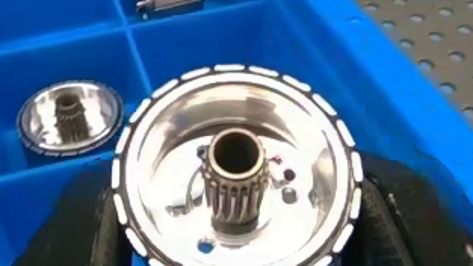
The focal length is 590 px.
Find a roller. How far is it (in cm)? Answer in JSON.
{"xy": [236, 186], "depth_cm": 8.5}
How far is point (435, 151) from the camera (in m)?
0.131
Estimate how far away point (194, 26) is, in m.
0.210
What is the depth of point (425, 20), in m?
0.290
